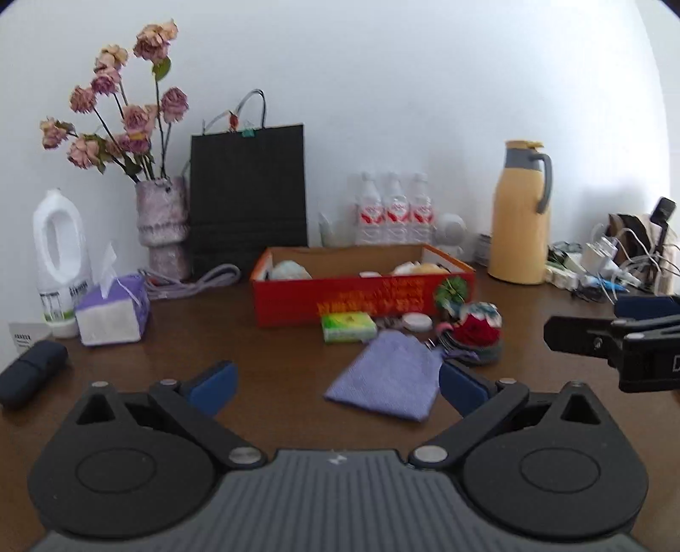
estimated depth of the red cardboard box located at x=361, y=299: 44 cm
depth to the surface at x=285, y=322: 44 cm
distance from camera to the surface at x=195, y=182: 60 cm
direct distance the surface at x=336, y=307–the red cardboard box located at x=361, y=299: 4 cm
